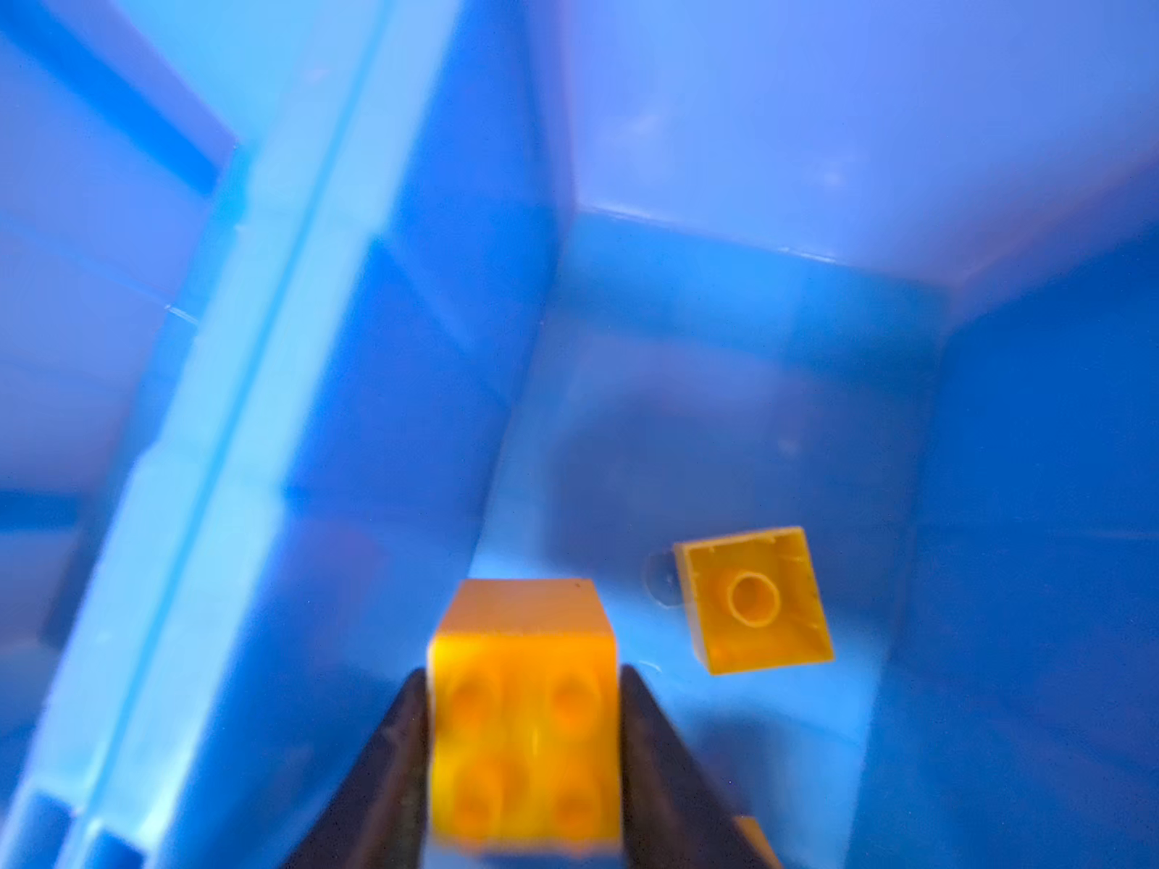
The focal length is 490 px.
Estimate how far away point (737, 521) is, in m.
0.153
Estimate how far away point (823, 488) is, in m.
0.151
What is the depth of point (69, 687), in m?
0.061
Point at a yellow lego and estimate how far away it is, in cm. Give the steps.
Pixel: (757, 620)
Endpoints: (687, 615), (817, 589)
Size in the image = √((817 - 687)² + (615 - 589)²) = 133 px
Real size ≈ 3.3 cm
Depth = focal length × real size / size in the image = 490 × 3.3 / 133 = 12.2 cm
